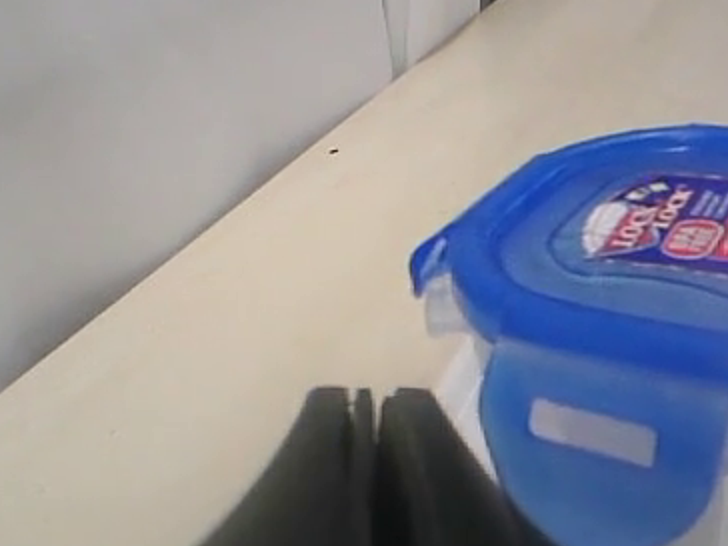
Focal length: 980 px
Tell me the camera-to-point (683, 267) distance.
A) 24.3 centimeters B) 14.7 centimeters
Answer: B
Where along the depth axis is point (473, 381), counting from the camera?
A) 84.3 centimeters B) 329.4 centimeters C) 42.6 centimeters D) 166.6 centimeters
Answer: C
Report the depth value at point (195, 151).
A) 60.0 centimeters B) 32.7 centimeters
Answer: A
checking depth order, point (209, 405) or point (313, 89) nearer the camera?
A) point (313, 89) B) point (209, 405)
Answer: B
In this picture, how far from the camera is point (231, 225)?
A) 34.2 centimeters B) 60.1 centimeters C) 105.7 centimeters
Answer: B
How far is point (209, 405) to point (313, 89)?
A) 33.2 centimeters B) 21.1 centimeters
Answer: A
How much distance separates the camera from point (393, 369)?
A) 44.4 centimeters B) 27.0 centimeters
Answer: A
